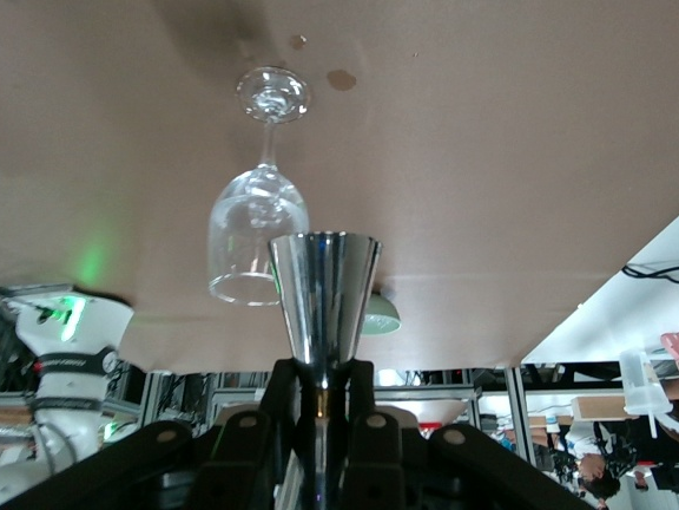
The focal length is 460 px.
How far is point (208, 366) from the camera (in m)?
1.46
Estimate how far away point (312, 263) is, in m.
0.14
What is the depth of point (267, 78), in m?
0.41
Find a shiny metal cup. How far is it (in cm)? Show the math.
Location: (325, 270)
Opposite edges: (325, 233), (325, 387)
Size in the image = 387 - 233 = 154 px
Real size ≈ 4.8 cm
Distance from the camera = focal length * real size / size in the image = 460 * 4.8 / 154 = 14.3 cm
